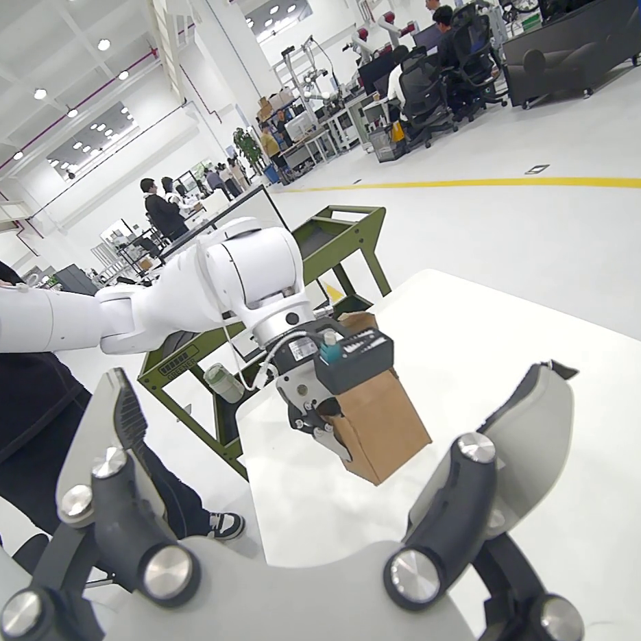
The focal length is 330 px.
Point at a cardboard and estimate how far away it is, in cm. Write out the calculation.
Position in the image: (378, 423)
Endpoints: (346, 446), (415, 409)
Apparent size = sqrt((415 - 346)^2 + (446 - 409)^2) = 78 px
Physical size: about 8.7 cm
Depth = focal length * physical size / apparent size = 330 * 8.7 / 78 = 36.8 cm
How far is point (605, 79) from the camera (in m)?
2.66
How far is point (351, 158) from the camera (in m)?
5.43
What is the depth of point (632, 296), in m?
1.11
